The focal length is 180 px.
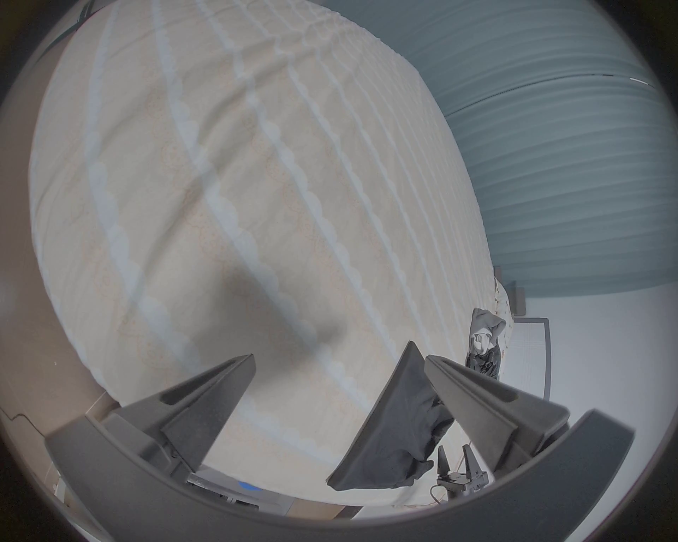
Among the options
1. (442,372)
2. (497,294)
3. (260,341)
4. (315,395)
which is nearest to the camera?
(442,372)

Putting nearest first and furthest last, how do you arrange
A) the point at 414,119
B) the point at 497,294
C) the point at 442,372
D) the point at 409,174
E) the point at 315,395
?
the point at 442,372
the point at 315,395
the point at 409,174
the point at 414,119
the point at 497,294

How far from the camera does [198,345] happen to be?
0.322 ft

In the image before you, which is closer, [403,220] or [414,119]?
[403,220]

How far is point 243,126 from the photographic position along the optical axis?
0.407 feet

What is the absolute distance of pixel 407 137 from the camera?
0.330 metres

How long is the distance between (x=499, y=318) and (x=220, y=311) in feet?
2.608

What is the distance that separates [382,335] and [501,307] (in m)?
1.283

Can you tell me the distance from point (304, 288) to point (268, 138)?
0.143m

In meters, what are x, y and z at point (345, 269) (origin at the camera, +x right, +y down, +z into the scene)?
(0.008, -0.002, 0.188)

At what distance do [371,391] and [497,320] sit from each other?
61.9cm

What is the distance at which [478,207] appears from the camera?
0.941m

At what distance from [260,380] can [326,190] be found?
183 millimetres

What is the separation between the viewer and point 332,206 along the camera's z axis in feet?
0.604

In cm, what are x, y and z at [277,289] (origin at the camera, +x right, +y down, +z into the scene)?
(-4.7, 1.5, 14.0)

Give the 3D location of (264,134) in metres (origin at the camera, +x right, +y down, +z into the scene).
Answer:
(-0.067, -0.125, 0.138)

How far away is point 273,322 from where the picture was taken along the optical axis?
135 mm

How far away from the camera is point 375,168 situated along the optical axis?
0.239 m

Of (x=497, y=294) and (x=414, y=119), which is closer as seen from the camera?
(x=414, y=119)

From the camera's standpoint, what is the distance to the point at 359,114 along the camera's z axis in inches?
8.99

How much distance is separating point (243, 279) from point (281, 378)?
0.279ft

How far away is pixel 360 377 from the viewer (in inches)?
7.47

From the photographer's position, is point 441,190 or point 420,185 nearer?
point 420,185
